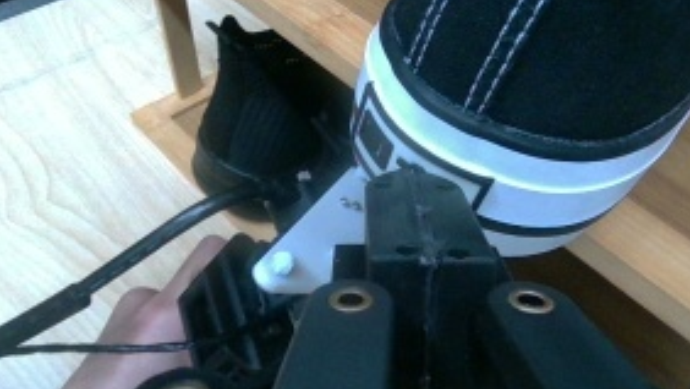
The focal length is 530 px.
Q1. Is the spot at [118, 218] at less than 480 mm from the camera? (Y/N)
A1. Y.

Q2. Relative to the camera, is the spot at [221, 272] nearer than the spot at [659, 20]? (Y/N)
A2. N.

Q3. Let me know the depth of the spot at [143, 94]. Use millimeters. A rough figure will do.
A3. 416 mm.

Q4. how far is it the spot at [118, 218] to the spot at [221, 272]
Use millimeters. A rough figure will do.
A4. 164 mm.

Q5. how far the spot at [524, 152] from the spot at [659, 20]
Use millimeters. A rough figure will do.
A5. 38 mm.

